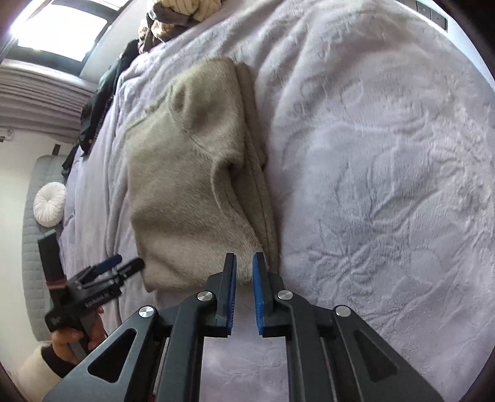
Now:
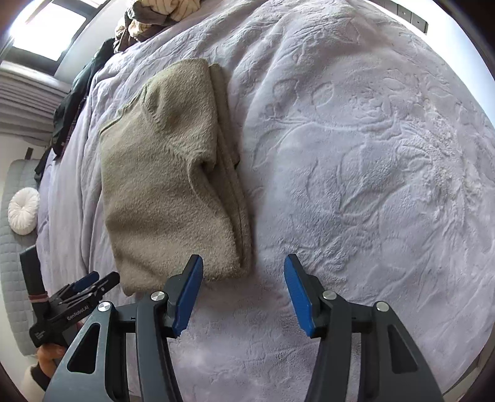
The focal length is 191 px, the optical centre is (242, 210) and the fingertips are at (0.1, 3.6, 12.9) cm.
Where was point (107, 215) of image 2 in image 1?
[133, 213]
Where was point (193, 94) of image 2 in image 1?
[219, 93]
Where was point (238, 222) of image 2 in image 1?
[263, 226]
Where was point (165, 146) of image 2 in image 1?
[192, 145]
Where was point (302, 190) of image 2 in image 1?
[332, 193]
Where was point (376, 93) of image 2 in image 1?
[406, 92]
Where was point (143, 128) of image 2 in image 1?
[169, 127]
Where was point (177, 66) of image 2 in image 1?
[202, 65]
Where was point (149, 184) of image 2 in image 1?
[175, 183]
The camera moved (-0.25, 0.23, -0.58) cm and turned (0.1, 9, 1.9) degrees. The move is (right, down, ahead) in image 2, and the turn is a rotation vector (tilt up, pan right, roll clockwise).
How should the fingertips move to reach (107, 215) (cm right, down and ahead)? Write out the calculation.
Same point in image 1: (133, 213)
Lens distortion: too large to triangulate
Depth by eye ≈ 21.7 cm
Right of the camera ≈ -18.8 cm
Down from the camera ≈ 0.7 cm
Offset = (right, down, depth) - fingertips = (-18.8, 0.7, 21.7) - (0.1, 3.6, 12.9) = (-18.9, -2.9, 8.8) cm
Between the fingers? no
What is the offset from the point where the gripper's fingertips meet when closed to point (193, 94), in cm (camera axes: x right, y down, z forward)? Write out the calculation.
Same point in image 1: (219, 93)
Lens distortion: too large to triangulate
Depth by eye ≈ 17.6 cm
Right of the camera ≈ -5.4 cm
Down from the camera ≈ -12.7 cm
Offset = (right, down, depth) - fingertips = (-5.4, -12.7, 17.6) - (0.1, 3.6, 12.9) = (-5.5, -16.3, 4.7) cm
Between the fingers? no
